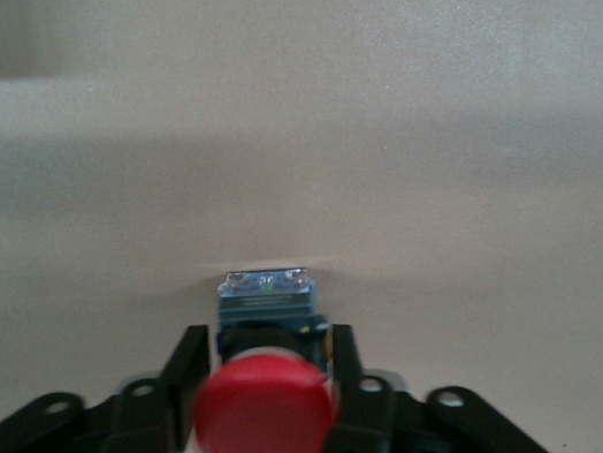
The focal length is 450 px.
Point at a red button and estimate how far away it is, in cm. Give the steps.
Position in the image: (265, 404)
Opposite edges: (197, 403), (329, 403)
Size in the image = 329 − 197 = 132 px
Actual size ≈ 3.4 cm
Depth = focal length × actual size ÷ size in the image = 450 × 3.4 ÷ 132 = 11.6 cm
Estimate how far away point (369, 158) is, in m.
0.181
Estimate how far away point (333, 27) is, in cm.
17.0
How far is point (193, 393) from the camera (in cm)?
13.5
